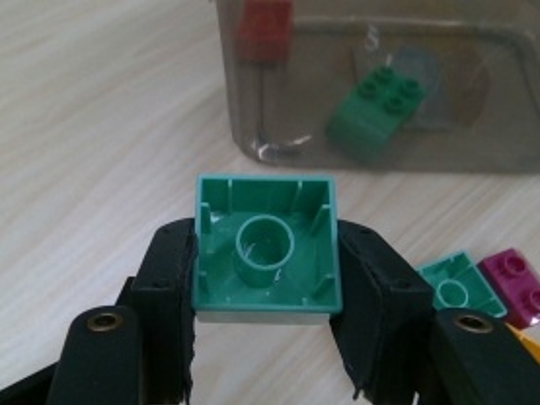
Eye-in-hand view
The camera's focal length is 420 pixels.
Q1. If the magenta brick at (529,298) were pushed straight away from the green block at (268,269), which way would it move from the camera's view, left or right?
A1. Right

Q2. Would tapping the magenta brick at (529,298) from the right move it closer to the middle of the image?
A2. Yes

